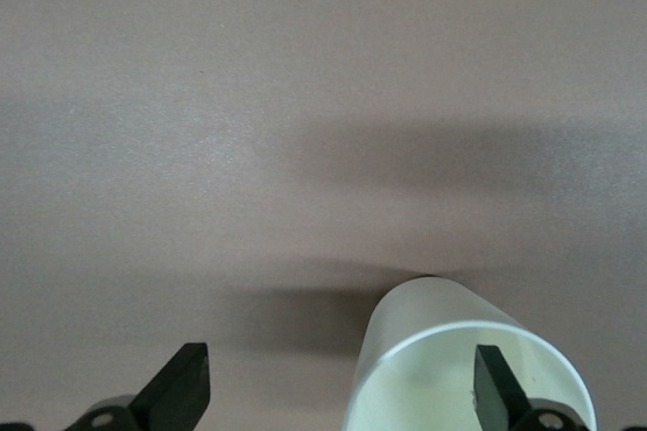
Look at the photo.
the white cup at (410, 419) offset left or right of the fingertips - right: 2.8 cm
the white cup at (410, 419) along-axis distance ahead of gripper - 2.7 cm
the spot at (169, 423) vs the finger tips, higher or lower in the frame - lower
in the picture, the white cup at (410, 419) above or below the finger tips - below
